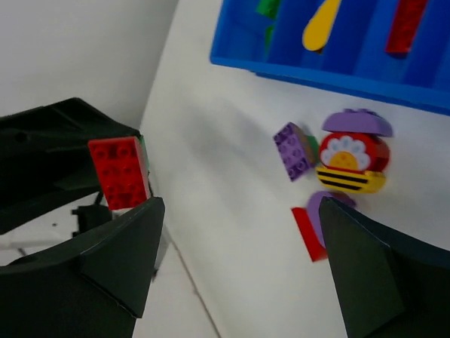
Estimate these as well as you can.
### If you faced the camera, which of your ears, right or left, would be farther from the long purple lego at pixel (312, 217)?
Right.

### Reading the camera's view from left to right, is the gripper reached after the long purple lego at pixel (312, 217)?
No.

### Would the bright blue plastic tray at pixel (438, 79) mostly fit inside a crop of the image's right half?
Yes.

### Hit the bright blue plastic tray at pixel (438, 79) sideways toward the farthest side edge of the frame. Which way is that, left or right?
Left.

